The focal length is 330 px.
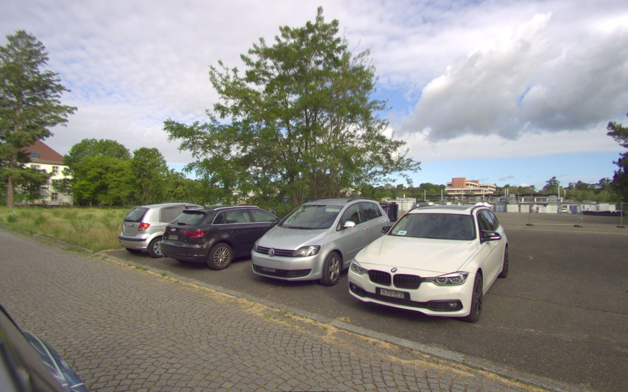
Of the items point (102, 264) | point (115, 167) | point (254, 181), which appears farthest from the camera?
point (115, 167)

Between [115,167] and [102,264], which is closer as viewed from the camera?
[102,264]

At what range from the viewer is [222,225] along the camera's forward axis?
7.62m

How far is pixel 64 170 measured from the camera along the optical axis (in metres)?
79.2

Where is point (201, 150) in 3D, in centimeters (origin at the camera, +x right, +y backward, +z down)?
(-503, -1527, -203)

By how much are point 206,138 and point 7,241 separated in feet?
30.9

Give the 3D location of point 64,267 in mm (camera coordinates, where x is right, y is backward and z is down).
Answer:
(-5891, -7853, 1703)

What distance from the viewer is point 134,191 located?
5780 cm

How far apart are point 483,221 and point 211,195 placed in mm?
11316

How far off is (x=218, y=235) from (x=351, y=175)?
769cm

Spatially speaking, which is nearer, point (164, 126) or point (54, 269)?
point (54, 269)

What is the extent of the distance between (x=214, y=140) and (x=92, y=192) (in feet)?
219

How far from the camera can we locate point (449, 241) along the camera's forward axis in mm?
4906

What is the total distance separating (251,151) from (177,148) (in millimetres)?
3038

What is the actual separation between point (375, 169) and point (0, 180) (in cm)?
6598

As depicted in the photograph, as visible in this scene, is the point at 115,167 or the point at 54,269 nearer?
the point at 54,269

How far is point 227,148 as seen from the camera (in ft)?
47.7

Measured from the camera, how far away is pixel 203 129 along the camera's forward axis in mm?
13221

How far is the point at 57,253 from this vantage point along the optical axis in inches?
412

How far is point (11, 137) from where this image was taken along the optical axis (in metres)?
51.2

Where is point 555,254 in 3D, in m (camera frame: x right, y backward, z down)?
(6.77, -8.96, 1.60)

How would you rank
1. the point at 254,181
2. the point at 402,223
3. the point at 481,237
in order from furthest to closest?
1. the point at 254,181
2. the point at 402,223
3. the point at 481,237

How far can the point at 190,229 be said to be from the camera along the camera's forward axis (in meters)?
7.09
